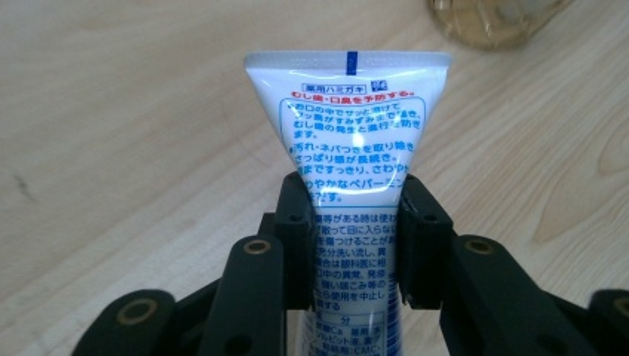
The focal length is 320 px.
From the camera, point x=187, y=275 is more distant than the toothpaste tube at pixel x=349, y=141 by 58 mm.
When point x=365, y=327 and point x=336, y=24 are compared by camera distance, the farther is point x=336, y=24.
Relative to the camera, point x=573, y=205 sits at a depth of 166 mm.
The depth of point x=187, y=116 is 165 mm.
Relative to the camera, point x=214, y=206 sits at a depth of 154 mm.
The distance between the lens and point x=156, y=25 is 177 mm.
